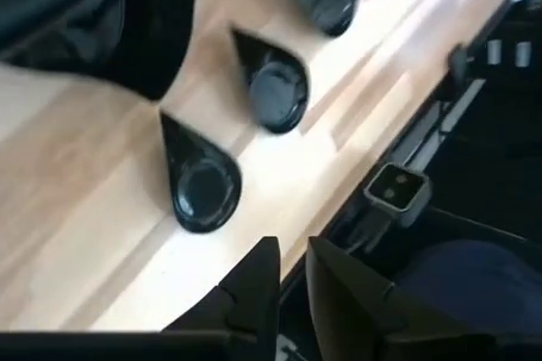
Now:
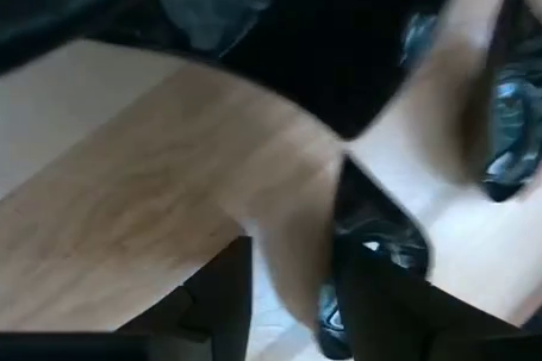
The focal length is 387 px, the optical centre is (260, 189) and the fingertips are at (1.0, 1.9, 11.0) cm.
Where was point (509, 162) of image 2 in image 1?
[279, 111]
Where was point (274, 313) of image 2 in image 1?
[151, 211]
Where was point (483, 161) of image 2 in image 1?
[256, 112]
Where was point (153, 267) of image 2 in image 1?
[77, 181]
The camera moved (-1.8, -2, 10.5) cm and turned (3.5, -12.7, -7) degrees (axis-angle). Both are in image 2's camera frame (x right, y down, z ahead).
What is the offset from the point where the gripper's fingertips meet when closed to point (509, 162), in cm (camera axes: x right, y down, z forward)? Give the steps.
Match in image 1: (279, 111)
Lens distortion: small
Without the rotation = (279, 111) rotated by (-3.5, 12.7, 7) degrees = (375, 141)
Disparity in x = 375 − 509 = -134 px
Pixels from centre = 375 − 260 = 115 px
Depth = (focal length × move right − pixels from centre × move ahead) / disparity = (387 × (-1.8) − 115 × 10.5) / (-134) = (-696.6 − 1207.5) / (-134) = -1904.1 / (-134) = 14.2 cm
Right of the camera = (x − centre x) × depth / focal length = (509 − 260) × 14.2 / 387 = 9.1 cm
Down from the camera = (y − centre y) × depth / focal length = (162 − 189) × 14.2 / 387 = -1.0 cm
Offset = (right, down, depth) − fingertips = (9.1, -1.0, 14.2) − (1.0, 1.9, 11.0) = (8.1, -2.9, 3.2) cm
Between the fingers? no
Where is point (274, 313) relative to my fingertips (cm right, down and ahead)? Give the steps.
Match in image 1: (151, 211)
Lens distortion: small
Without the rotation = (151, 211) rotated by (-3.5, 12.7, 7) degrees = (236, 226)
Disparity in y = 226 − 313 = -87 px
Pixels from centre = 226 − 189 = 37 px
Depth = (focal length × move down − pixels from centre × move ahead) / disparity = (387 × (-2) − 37 × 10.5) / (-87) = (-774 − 388.5) / (-87) = -1162.5 / (-87) = 13.4 cm
Right of the camera = (x − centre x) × depth / focal length = (274 − 260) × 13.4 / 387 = 0.5 cm
Down from the camera = (y − centre y) × depth / focal length = (313 − 189) × 13.4 / 387 = 4.3 cm
Offset = (right, down, depth) − fingertips = (0.5, 4.3, 13.4) − (1.0, 1.9, 11.0) = (-0.5, 2.4, 2.4) cm
Between the fingers? no
